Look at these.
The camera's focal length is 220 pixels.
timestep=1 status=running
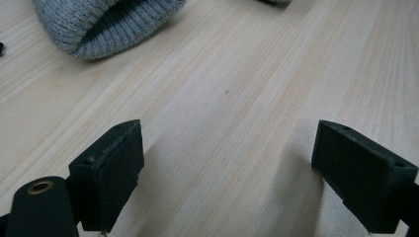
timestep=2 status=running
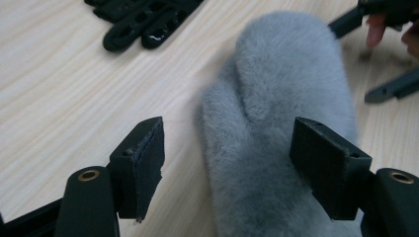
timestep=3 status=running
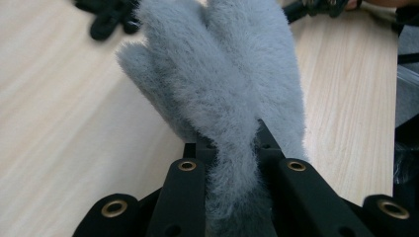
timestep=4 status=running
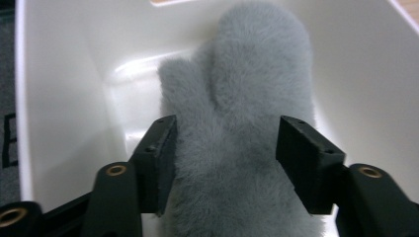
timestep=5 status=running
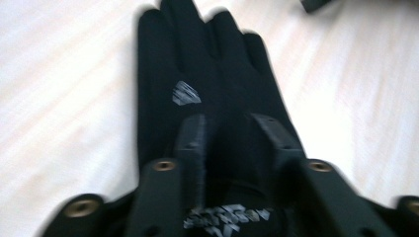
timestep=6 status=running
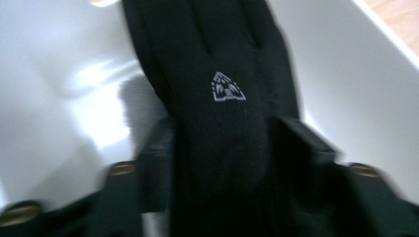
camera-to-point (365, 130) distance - 21.6 centimeters
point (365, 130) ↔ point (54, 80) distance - 29.2 centimeters
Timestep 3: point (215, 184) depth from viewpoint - 8.3 centimeters
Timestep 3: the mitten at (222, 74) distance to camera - 9.4 centimeters
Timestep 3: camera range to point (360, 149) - 22.4 centimeters
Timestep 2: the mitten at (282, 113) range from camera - 13.8 centimeters
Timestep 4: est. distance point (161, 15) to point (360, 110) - 17.8 centimeters
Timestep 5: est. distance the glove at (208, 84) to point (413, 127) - 18.3 centimeters
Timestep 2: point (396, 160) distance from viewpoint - 19.9 centimeters
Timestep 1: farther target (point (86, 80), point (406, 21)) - point (406, 21)
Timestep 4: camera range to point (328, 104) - 19.8 centimeters
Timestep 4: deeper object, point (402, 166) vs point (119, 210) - point (402, 166)
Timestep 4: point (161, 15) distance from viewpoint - 17.2 centimeters
